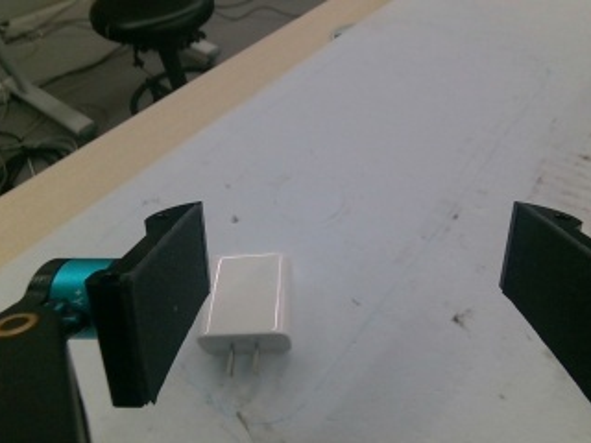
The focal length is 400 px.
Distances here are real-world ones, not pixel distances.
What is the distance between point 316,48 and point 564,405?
373 millimetres

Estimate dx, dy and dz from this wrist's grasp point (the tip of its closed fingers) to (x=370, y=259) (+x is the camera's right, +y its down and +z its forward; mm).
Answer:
(31, 16, 137)

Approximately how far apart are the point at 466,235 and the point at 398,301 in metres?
0.07

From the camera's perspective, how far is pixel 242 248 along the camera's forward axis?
263 mm

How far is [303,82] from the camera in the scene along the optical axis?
0.37 m

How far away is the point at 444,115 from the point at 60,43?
6.298 feet

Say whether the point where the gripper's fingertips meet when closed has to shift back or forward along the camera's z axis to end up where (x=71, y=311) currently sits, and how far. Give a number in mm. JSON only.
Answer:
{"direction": "back", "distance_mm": 36}

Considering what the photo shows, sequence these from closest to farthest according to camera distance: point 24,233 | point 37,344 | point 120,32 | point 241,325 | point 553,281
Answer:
point 37,344 → point 553,281 → point 241,325 → point 24,233 → point 120,32

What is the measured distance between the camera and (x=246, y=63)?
1.349 ft

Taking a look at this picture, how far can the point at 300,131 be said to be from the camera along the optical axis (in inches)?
12.96

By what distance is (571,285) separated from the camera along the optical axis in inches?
3.01

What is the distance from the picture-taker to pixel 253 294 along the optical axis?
0.21 metres

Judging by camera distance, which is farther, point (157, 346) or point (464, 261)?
point (464, 261)

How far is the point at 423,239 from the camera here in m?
0.26

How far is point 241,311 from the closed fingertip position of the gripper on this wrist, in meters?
0.11

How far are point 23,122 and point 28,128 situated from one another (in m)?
0.04

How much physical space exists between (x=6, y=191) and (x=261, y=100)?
45.09 inches

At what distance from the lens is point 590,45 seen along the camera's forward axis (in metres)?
0.38

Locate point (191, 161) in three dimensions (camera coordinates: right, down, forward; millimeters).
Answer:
(-80, -46, 316)

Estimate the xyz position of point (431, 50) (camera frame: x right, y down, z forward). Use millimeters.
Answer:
(137, -172, 394)

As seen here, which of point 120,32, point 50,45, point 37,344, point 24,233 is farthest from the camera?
point 50,45

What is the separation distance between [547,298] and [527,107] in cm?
30.7

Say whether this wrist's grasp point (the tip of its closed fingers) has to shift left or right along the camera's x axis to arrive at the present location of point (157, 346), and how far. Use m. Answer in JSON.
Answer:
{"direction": "left", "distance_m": 0.043}

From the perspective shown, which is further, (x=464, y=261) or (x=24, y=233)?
(x=24, y=233)

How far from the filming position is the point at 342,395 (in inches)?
7.93

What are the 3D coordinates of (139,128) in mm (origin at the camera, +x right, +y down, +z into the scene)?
(-135, -81, 357)

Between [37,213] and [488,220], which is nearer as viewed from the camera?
[488,220]
